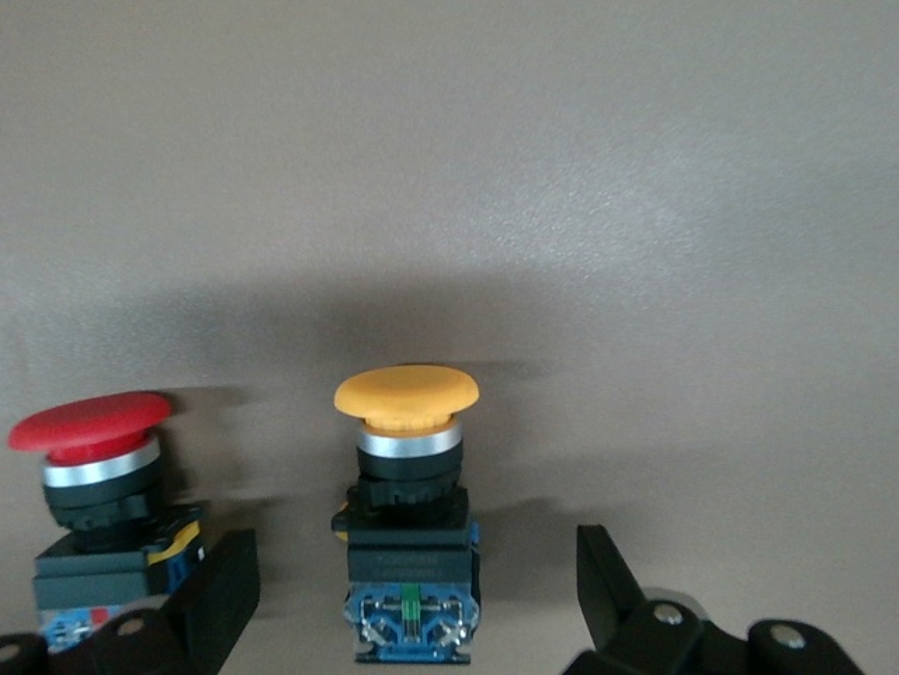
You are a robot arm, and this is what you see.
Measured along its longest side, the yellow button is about 0.039 meters.
